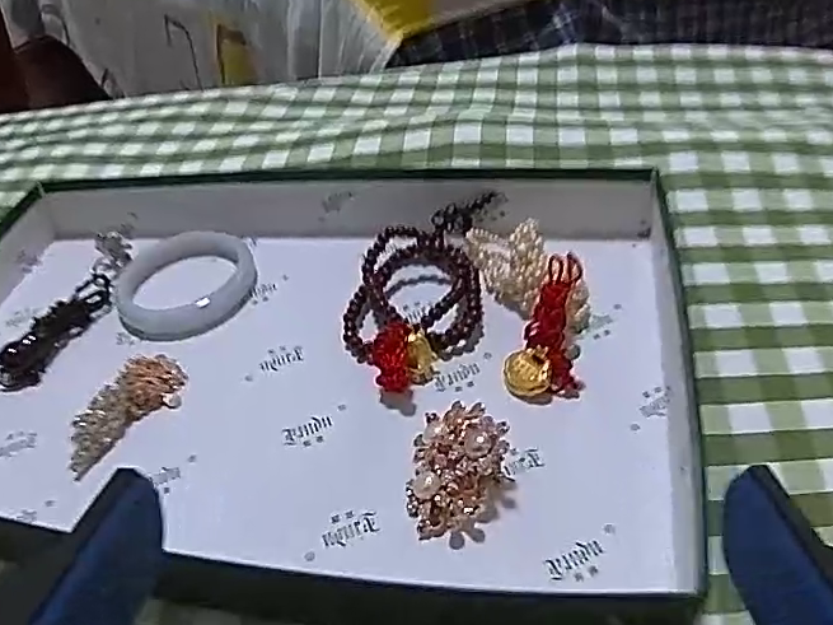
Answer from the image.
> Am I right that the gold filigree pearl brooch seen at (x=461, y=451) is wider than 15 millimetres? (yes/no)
Yes.
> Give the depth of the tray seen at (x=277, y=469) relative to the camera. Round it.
~27 centimetres.
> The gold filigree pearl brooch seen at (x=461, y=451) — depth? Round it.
~26 centimetres.
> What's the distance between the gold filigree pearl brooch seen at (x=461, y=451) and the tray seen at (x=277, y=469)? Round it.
~7 centimetres.
